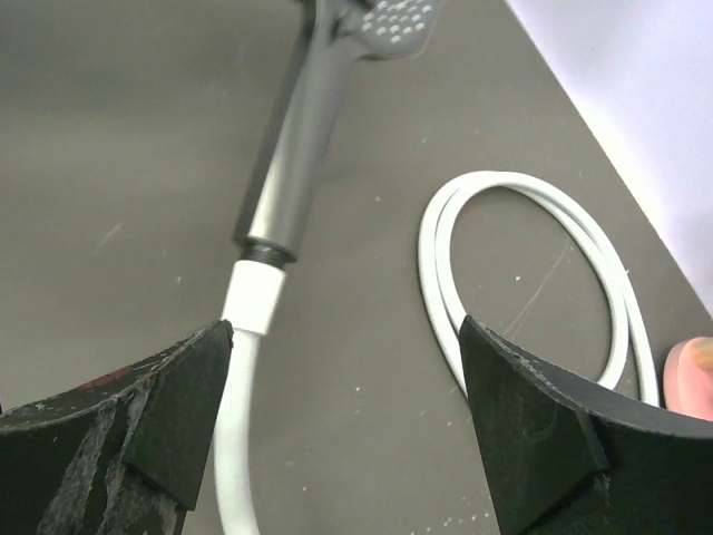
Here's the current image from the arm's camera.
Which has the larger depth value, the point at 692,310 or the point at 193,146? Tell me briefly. The point at 692,310 is further.
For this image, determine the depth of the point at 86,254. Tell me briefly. Somewhere near 26.6 centimeters.
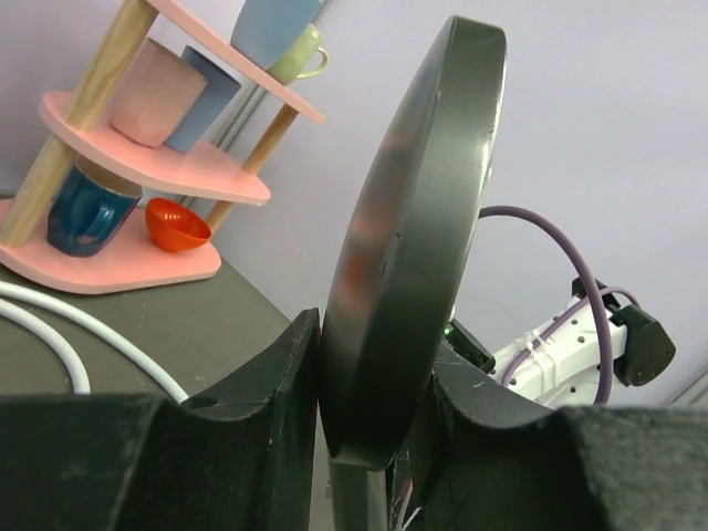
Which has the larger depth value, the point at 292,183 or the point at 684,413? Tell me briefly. The point at 292,183 is further.
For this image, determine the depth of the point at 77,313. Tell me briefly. Somewhere near 49.9 centimeters.
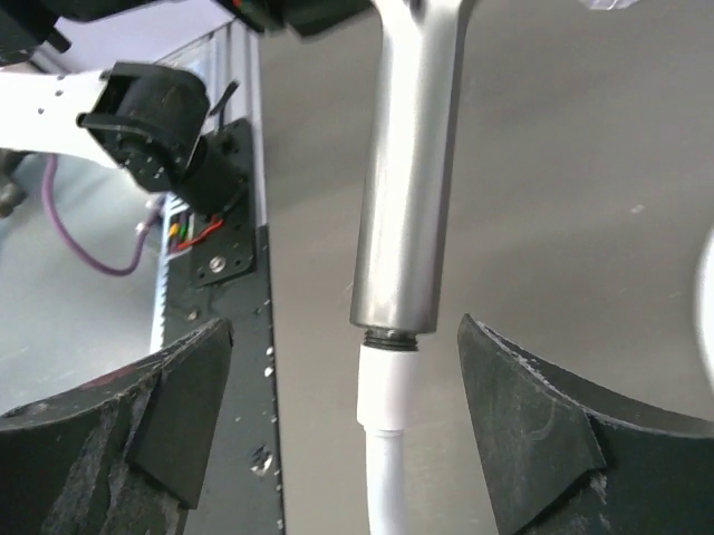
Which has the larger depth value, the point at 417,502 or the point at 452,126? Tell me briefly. The point at 417,502 is further.
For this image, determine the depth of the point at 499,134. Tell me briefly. Somewhere near 35.9 centimeters.
